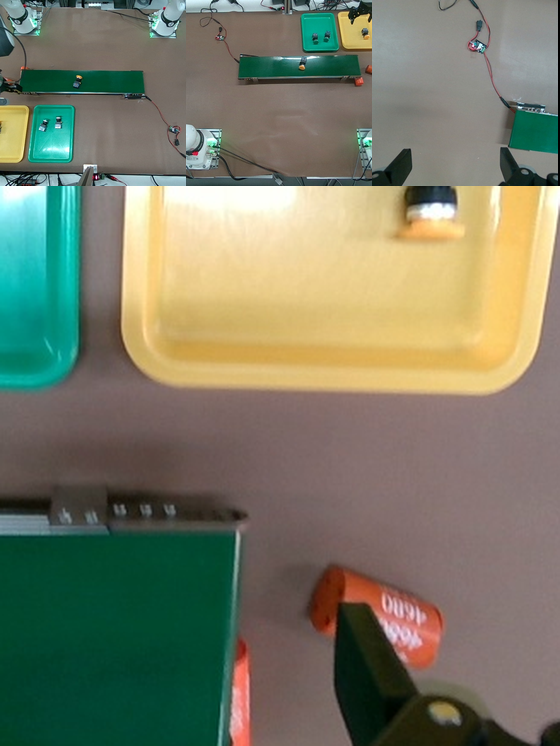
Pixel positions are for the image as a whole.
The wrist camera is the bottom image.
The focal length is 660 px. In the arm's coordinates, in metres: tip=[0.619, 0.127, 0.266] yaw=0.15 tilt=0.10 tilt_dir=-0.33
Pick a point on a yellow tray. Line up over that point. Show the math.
Yellow tray: pixel (325, 366)
Going straight down, the gripper lands at: (133, 402)
Gap right in the image ~ 0.120 m
Gap up in the image ~ 0.023 m
Image right, in the arm's axes = (cos(yaw), sin(yaw)) = (cos(0.15), sin(0.15)) = (0.989, 0.149)
Image up, in the arm's axes = (-sin(yaw), cos(yaw)) = (-0.149, 0.989)
Move = gap right * image right + gap up * image up = 0.120 * (0.989, 0.149) + 0.023 * (-0.149, 0.989) = (0.115, 0.041) m
Goal = tip + move = (0.619, 0.127) + (0.115, 0.041) = (0.734, 0.168) m
Distance to move = sqrt(0.115**2 + 0.041**2) = 0.122 m
Lined up before the move (within 0.02 m)? 0.122 >= 0.02, so no
